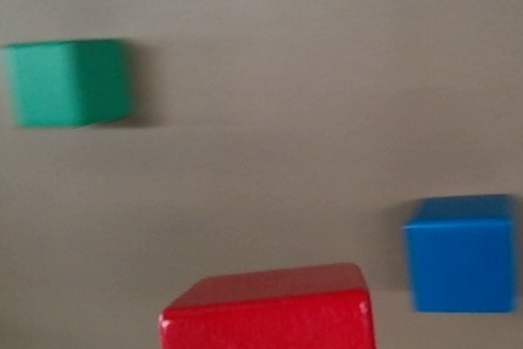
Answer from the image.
Looking at the cube located at [72, 81], how wide is it?
=> 4.8 cm
depth from camera for the cube located at [72, 81]
=> 33.7 cm
